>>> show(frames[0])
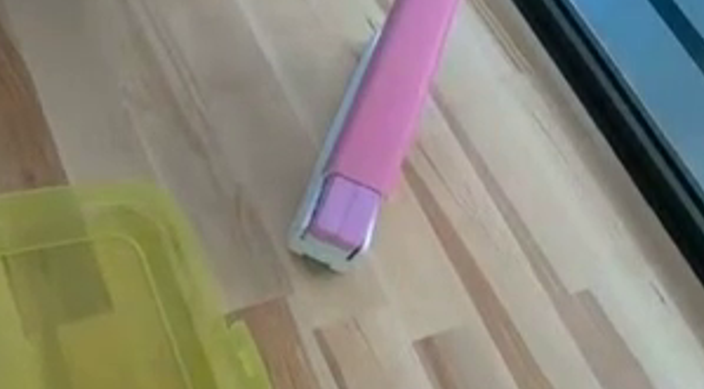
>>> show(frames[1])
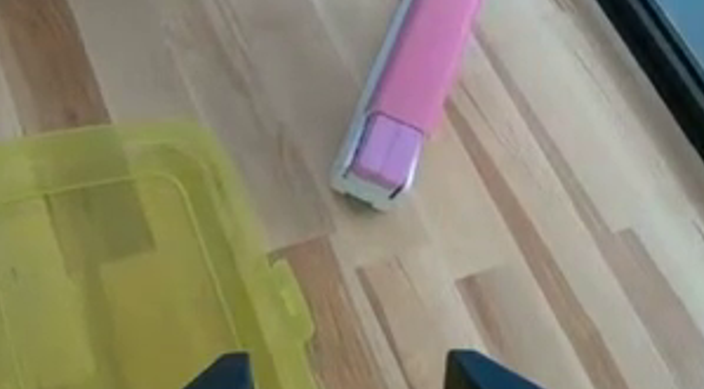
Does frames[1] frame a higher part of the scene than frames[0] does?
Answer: no
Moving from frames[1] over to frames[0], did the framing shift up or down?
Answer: up
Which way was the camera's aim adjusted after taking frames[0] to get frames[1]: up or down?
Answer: down
